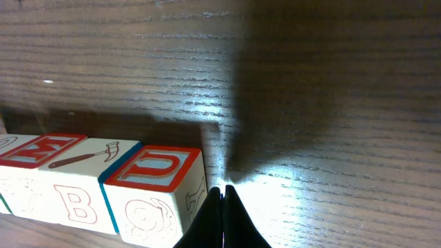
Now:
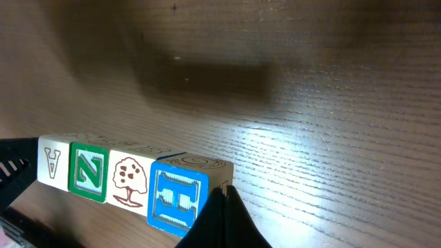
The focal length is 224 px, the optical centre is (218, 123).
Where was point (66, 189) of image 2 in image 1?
moved
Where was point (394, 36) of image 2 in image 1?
[377, 44]
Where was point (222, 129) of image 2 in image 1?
hidden
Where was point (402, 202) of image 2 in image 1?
out of view
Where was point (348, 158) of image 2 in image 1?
[316, 215]
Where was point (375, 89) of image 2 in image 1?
[350, 124]
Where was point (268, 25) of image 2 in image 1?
[177, 28]
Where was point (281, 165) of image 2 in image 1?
hidden
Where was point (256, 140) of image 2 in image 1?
hidden
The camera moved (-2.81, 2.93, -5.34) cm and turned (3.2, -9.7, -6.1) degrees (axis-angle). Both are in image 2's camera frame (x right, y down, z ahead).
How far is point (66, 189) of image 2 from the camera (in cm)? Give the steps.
Match in image 1: it moved, so can't triangulate
Depth by eye ≈ 12.9 cm
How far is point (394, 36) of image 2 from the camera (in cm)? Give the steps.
Match in image 1: (377, 44)
Lens distortion: small
Corrected for the turn = (377, 44) rotated by (-3.2, 9.7, 6.1) degrees = (447, 68)
Parallax in x = 447 - 394 = 53 px
Pixels from centre = 447 - 218 = 229 px
Depth = (focal length × move right - pixels from centre × move ahead) / parallax = (224 × (-2.81) - 229 × (-5.34)) / 53 = (-629.44 - (-1222.86)) / 53 = 593.42 / 53 = 11.2 cm
